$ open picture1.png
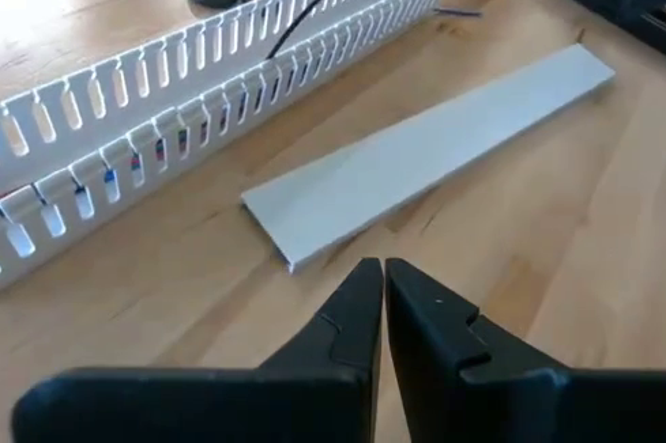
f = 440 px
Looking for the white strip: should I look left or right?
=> left
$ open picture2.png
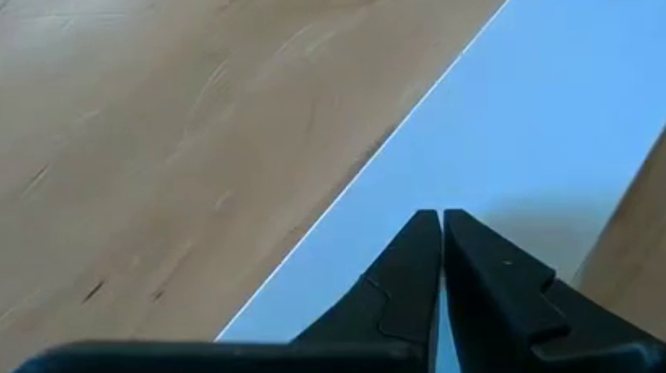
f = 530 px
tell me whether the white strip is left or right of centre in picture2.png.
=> right
